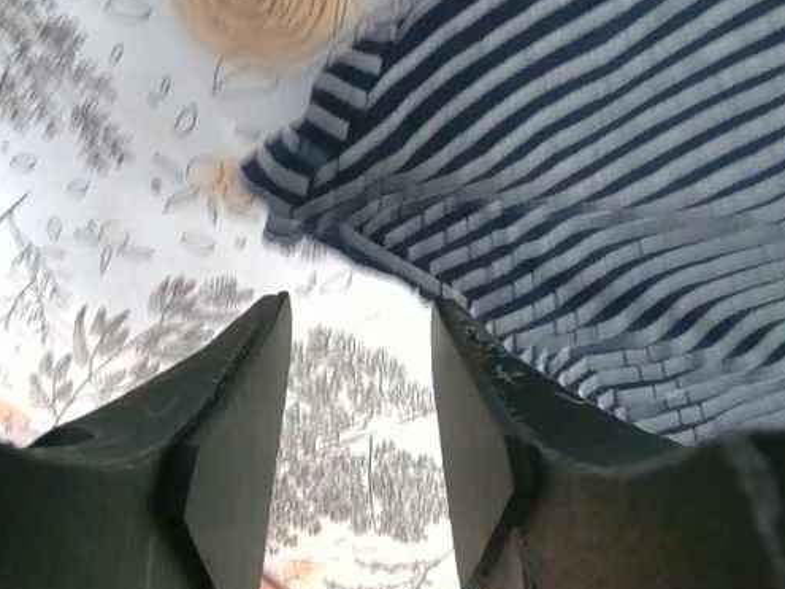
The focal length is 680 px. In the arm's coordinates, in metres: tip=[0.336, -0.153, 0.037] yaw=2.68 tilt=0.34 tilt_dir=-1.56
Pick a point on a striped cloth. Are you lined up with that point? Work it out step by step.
Striped cloth: at (674, 146)
Spot straight below the gripper: (372, 257)
Gap right in the picture ≈ 0.064 m
Gap up in the picture ≈ 0.032 m
Picture right, in the arm's axes = (cos(yaw), sin(yaw)) = (cos(2.68), sin(2.68)) = (-0.895, 0.445)
Picture up, in the arm's axes = (-sin(yaw), cos(yaw)) = (-0.445, -0.895)
Move = gap right × picture right + gap up × picture up = 0.064 × (-0.895, 0.445) + 0.032 × (-0.445, -0.895) = (-0.072, 0.000) m
New position = tip + move = (0.336, -0.153) + (-0.072, 0.000) = (0.264, -0.153) m
Distance to move = √((-0.072)² + 0.000²) = 0.072 m
Lined up (within 0.02 m)? 0.072 ≥ 0.02, so no
